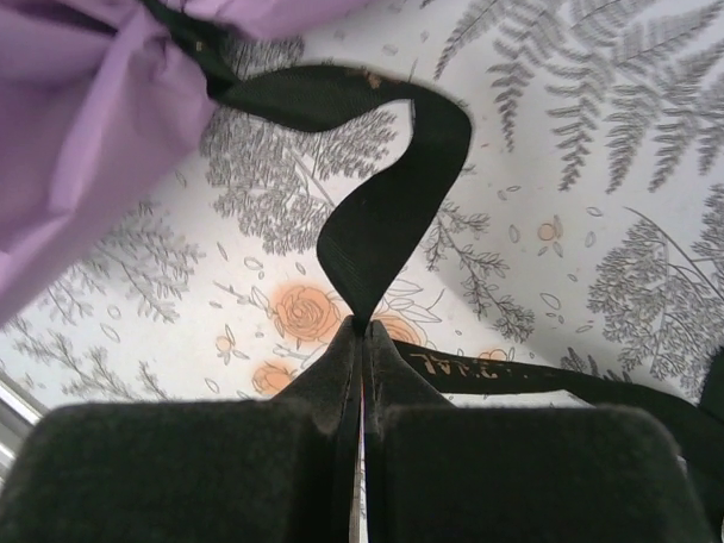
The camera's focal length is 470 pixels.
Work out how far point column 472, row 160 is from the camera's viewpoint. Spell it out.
Twenty centimetres

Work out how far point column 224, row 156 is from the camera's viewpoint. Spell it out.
Twenty-one centimetres

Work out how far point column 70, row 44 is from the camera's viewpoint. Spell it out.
Sixteen centimetres

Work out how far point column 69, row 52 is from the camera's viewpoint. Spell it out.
Sixteen centimetres

